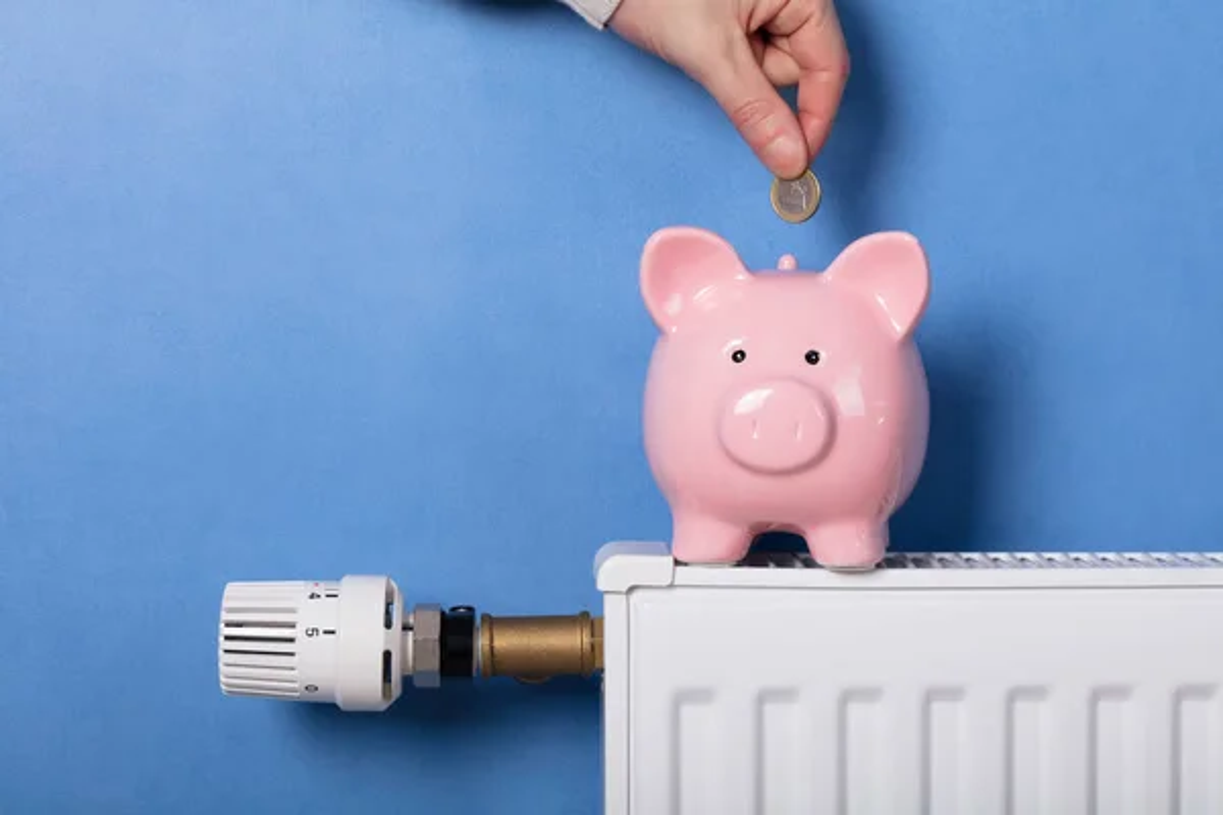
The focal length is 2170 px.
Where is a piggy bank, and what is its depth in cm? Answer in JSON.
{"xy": [783, 394], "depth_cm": 87.0}
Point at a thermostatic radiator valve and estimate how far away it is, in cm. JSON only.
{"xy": [382, 644], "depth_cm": 94.9}
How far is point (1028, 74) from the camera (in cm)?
105.2
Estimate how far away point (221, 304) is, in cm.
103.8
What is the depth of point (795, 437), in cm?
87.1
